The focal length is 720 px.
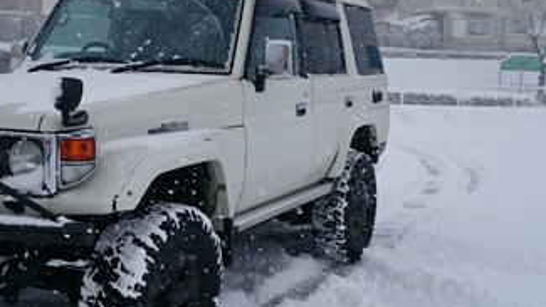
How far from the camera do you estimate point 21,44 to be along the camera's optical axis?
205 inches

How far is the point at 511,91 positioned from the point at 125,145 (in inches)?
1211

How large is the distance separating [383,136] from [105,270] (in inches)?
162

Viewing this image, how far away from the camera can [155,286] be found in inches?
131

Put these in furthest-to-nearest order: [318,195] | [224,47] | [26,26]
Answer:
[26,26]
[318,195]
[224,47]

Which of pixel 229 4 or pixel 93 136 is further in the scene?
pixel 229 4

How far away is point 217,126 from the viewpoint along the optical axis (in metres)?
3.95

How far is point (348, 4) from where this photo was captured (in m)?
6.32

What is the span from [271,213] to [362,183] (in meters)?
1.70

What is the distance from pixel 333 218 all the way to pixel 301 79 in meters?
1.28

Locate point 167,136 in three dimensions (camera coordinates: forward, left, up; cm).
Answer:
(355, 53, 8)

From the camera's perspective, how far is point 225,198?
3994mm

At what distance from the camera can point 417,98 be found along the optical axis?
28185 mm

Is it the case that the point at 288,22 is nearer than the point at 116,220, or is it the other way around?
the point at 116,220

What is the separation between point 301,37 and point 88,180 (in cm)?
248

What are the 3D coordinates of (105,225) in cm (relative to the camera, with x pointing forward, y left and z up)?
(352, 84, -36)

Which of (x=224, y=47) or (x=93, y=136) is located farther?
(x=224, y=47)

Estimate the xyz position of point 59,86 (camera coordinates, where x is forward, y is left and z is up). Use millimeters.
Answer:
(2967, 900, 283)

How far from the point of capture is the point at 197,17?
4472 millimetres

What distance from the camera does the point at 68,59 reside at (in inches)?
178

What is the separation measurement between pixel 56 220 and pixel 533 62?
39.1m

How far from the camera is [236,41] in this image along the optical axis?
14.1ft

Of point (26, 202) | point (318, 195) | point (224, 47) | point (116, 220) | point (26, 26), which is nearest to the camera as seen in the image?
point (26, 202)
